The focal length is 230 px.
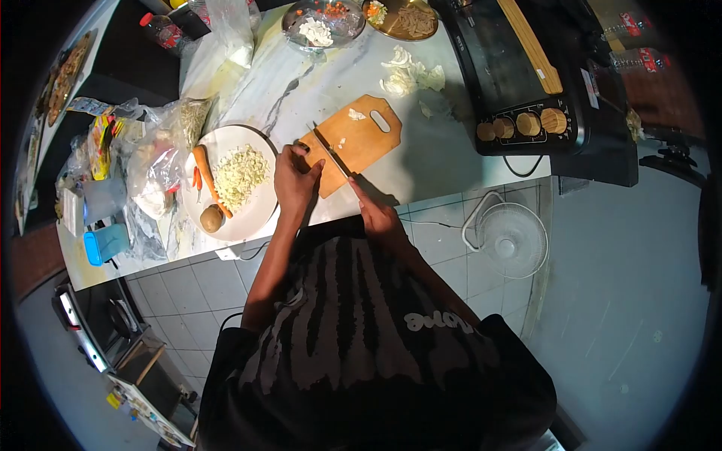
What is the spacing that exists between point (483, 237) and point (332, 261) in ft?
4.401

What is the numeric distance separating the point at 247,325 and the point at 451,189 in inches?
21.22

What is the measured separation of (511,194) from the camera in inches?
63.66

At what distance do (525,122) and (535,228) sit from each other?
1.079m

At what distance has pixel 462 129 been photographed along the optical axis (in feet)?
1.613

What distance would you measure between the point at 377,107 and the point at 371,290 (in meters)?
0.372

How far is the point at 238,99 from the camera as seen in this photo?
404 millimetres

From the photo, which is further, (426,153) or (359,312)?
(426,153)

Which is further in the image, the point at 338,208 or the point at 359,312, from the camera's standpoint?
the point at 338,208

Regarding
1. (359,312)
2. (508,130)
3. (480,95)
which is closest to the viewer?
(359,312)

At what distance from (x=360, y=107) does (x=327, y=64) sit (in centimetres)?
13.8

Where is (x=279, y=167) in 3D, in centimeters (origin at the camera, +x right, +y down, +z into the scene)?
(-15.6, -11.9, 39.6)

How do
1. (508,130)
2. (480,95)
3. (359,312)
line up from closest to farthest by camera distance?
(359,312) < (508,130) < (480,95)

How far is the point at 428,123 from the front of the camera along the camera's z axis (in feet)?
1.563

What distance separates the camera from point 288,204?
393 mm

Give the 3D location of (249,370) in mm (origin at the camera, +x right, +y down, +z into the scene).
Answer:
(-123, 148, 193)

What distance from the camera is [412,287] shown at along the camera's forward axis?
31.3cm

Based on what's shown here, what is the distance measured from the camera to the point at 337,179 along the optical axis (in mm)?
474

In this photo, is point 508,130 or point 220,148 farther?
point 220,148

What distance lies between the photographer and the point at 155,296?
1.362m

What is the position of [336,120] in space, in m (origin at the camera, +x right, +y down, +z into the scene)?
(-0.058, -0.233, 0.437)

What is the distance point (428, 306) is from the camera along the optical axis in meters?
0.273

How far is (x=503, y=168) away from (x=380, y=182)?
349mm
